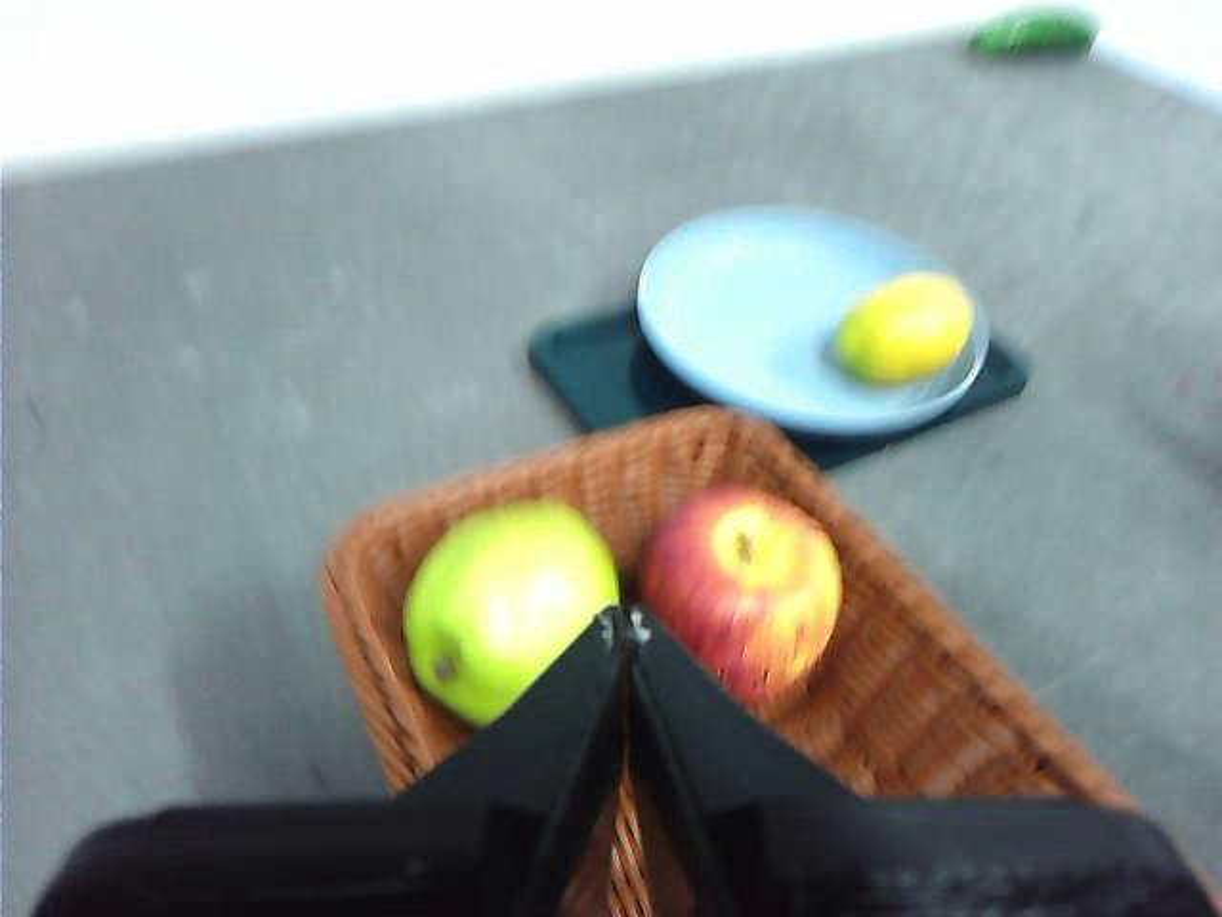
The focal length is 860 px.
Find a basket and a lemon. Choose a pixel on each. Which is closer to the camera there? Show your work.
Basket: at (896, 709), depth ≈ 31.5 cm
Lemon: at (905, 329), depth ≈ 46.7 cm
Compare the depths: 31.5 < 46.7
Closer: basket
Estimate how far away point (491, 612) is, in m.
0.281
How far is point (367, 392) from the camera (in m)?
0.479
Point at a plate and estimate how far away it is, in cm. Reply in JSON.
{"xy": [743, 304], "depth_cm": 55.6}
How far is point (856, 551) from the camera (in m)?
0.335
